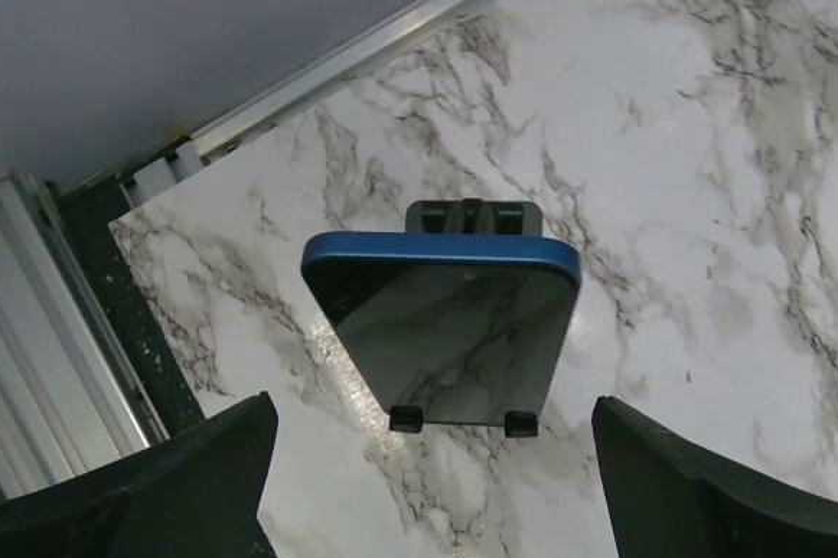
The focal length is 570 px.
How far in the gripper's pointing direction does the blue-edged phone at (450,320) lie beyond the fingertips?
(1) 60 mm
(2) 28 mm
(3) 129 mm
2
